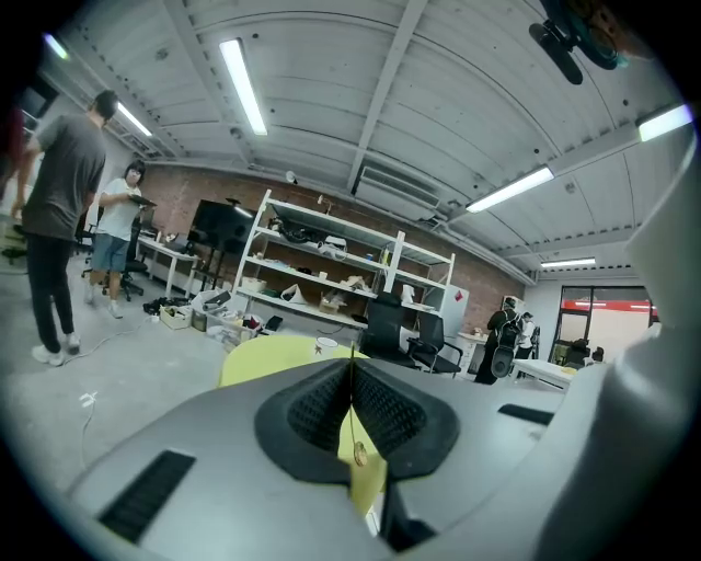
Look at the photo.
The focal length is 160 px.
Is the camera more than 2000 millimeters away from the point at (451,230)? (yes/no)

Yes.

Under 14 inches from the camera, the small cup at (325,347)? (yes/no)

No.

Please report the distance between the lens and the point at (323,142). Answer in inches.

90.4 inches.

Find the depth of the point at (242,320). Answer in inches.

75.3 inches.

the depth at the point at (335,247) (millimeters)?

2414 millimeters.

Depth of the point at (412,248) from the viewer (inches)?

105.1 inches.

